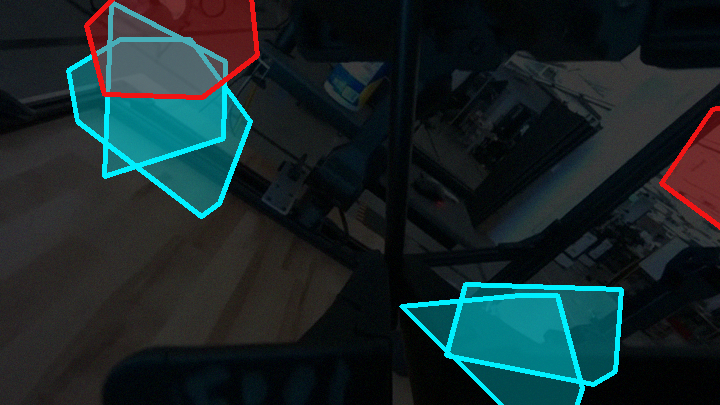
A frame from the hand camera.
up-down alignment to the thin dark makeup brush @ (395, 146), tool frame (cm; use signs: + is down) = -3.9
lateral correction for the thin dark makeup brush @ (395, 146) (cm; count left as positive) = 0.2
